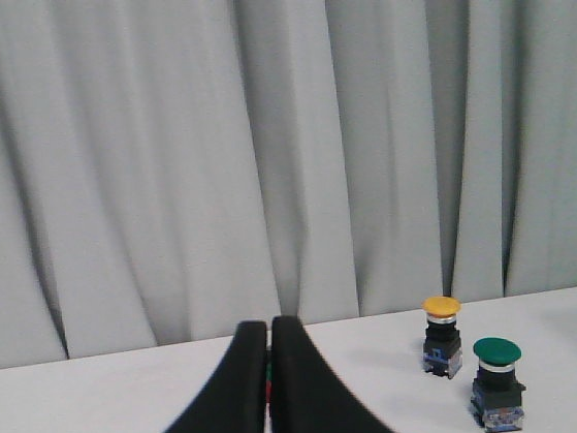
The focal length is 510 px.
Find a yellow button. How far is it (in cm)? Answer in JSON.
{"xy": [442, 307], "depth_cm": 51.9}
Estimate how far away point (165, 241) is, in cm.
64.1
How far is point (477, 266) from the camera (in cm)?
68.4
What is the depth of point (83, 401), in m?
0.563
